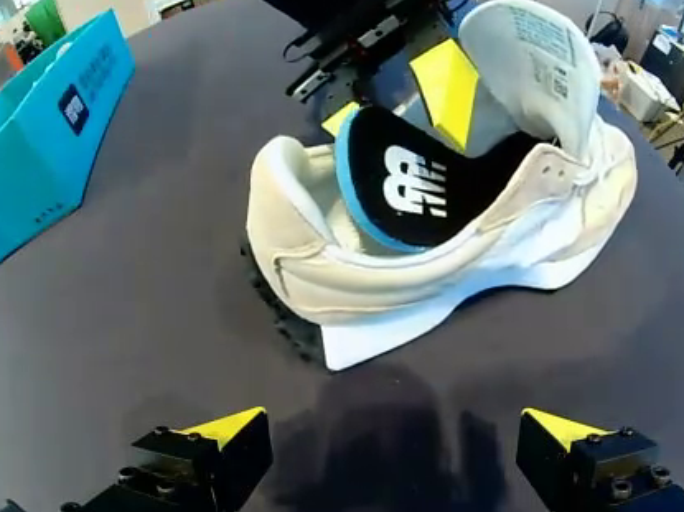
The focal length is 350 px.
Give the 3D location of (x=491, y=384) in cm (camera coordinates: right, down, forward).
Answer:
(8.6, 7.5, 17.9)

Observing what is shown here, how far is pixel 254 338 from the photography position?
0.212m

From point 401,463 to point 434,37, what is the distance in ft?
0.716

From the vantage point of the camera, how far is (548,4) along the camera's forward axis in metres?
1.646

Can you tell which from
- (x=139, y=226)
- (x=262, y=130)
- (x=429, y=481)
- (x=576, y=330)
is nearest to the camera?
(x=429, y=481)

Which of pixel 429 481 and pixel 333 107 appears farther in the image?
pixel 333 107

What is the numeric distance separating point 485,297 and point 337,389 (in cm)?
10.9

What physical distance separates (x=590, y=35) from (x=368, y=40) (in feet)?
7.592

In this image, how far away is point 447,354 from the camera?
0.192 metres

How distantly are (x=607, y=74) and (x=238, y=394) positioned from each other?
2.305 meters

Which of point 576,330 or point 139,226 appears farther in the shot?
point 139,226

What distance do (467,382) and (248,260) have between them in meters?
0.163

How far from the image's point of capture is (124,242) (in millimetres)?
269

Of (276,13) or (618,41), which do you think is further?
(618,41)

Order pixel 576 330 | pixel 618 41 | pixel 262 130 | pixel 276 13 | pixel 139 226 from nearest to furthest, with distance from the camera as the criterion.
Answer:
pixel 576 330
pixel 139 226
pixel 262 130
pixel 276 13
pixel 618 41

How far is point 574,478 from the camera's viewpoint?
55 millimetres

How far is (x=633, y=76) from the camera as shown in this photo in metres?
1.301

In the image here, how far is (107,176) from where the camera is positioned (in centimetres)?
32.3

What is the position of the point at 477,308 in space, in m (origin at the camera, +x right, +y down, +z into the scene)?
(0.084, 0.033, 0.204)

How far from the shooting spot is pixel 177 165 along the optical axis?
0.310 m

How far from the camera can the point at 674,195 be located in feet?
0.778

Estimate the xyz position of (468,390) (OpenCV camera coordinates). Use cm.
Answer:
(7.1, 7.7, 17.9)

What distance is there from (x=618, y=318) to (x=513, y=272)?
0.317 feet
